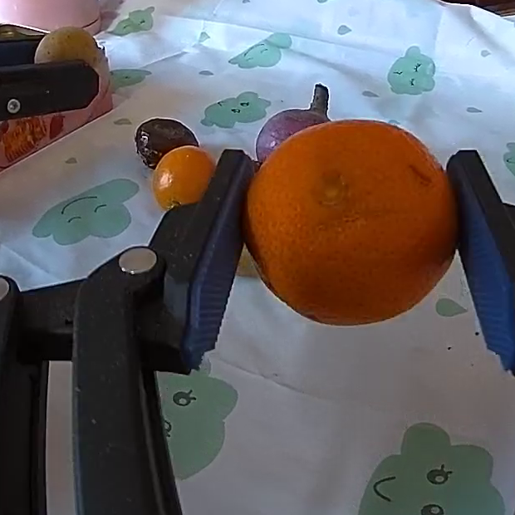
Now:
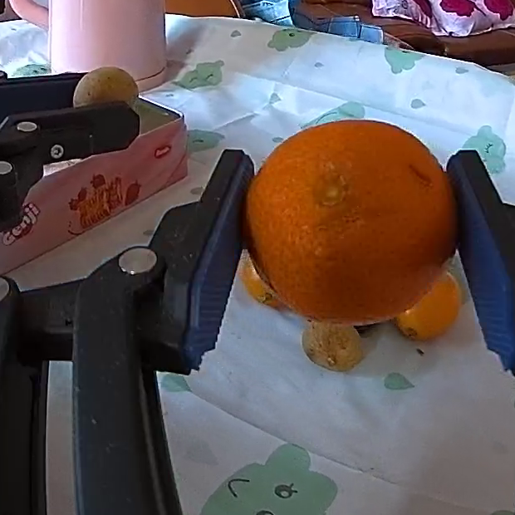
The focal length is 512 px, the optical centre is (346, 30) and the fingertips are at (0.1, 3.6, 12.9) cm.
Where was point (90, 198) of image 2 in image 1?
[13, 130]
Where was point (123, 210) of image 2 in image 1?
[48, 143]
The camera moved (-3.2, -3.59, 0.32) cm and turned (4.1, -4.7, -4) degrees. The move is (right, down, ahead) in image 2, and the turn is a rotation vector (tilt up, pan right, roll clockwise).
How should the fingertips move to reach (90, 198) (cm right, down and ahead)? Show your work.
Same point in image 1: (13, 130)
Lens distortion: too large to triangulate
Depth by eye ≈ 27.7 cm
Right of the camera ≈ -15.9 cm
Down from the camera ≈ 10.5 cm
From the fingertips = (right, down, depth) − fingertips = (-15.9, 10.5, 27.7) − (0.1, 3.6, 12.9) = (-16.0, 6.9, 14.8) cm
Between the fingers? no
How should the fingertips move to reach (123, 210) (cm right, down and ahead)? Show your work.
Same point in image 1: (48, 143)
Lens distortion: too large to triangulate
Depth by eye ≈ 30.5 cm
Right of the camera ≈ -15.0 cm
Down from the camera ≈ 12.1 cm
From the fingertips = (right, down, depth) − fingertips = (-15.0, 12.1, 30.5) − (0.1, 3.6, 12.9) = (-15.1, 8.5, 17.6) cm
Between the fingers? no
